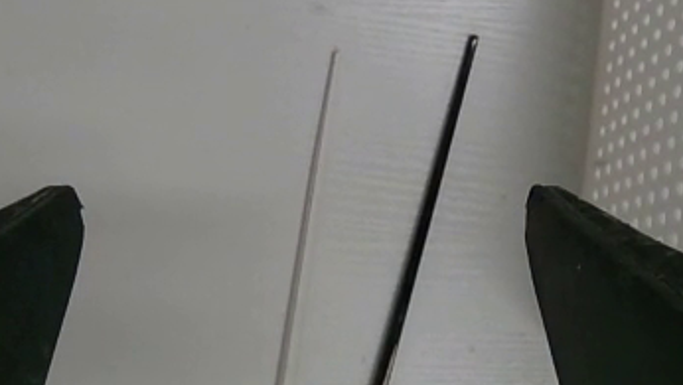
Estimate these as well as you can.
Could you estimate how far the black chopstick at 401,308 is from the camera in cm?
Approximately 33.6 cm
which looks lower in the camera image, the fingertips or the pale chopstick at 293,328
The pale chopstick at 293,328
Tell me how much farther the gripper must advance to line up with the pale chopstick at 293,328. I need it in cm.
Approximately 5.8 cm
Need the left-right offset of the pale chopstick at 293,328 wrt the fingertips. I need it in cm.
0.9 cm to the left
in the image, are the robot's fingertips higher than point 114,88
No
